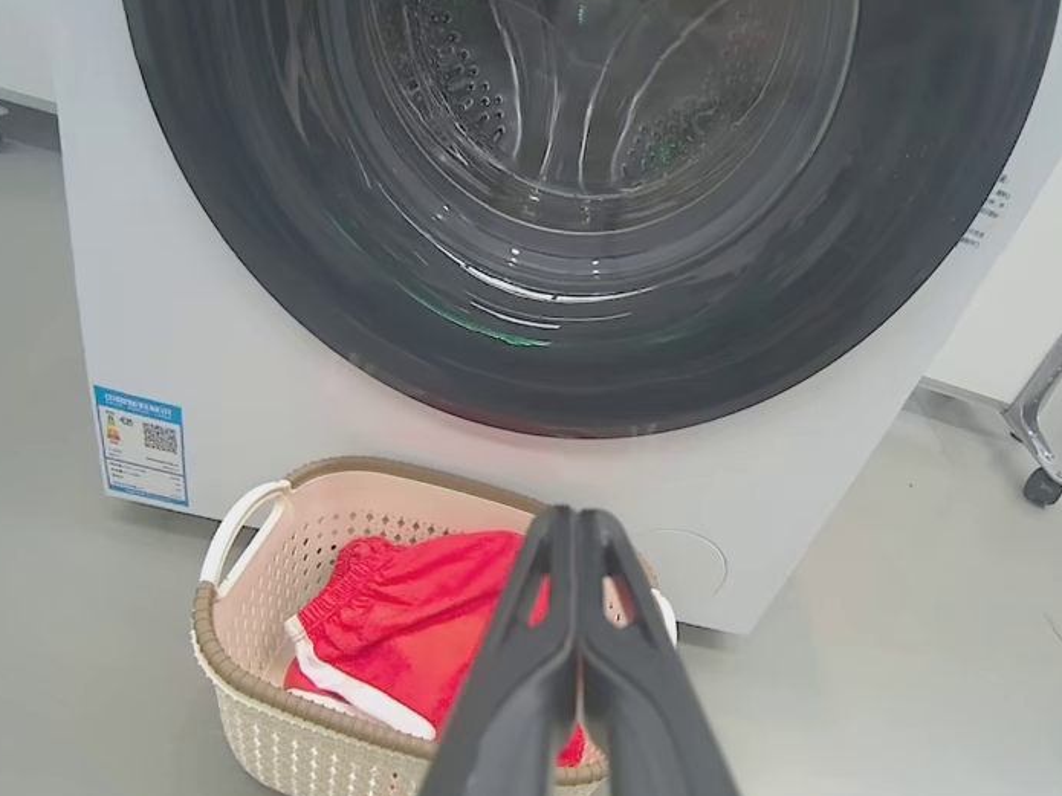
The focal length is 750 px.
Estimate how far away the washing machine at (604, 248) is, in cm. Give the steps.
True size ~ 52.6 cm
Endpoints: (74, 248), (954, 248)
Size in pixels = 954 - 74 = 880 px
Distance from the camera = focal length * true size / size in pixels = 750 * 52.6 / 880 = 44.8 cm
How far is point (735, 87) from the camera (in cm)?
40.6
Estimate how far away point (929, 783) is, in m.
0.610
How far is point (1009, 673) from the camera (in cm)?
74.1
